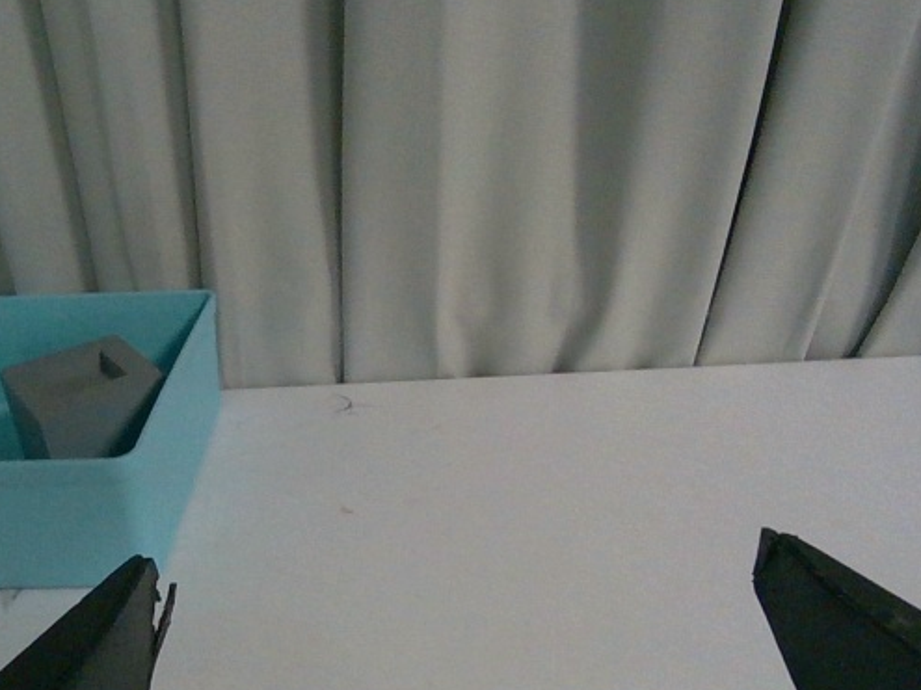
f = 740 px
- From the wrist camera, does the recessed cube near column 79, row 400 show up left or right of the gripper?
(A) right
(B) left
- (B) left
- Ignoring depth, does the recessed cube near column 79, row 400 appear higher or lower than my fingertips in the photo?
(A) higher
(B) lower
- (A) higher
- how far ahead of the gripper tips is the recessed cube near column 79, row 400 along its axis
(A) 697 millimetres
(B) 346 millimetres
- (B) 346 millimetres
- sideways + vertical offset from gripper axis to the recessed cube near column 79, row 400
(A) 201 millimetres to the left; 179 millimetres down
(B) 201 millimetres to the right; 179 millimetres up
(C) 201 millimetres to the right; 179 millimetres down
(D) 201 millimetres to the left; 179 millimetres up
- (A) 201 millimetres to the left; 179 millimetres down
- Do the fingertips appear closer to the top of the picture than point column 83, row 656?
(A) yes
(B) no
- (A) yes
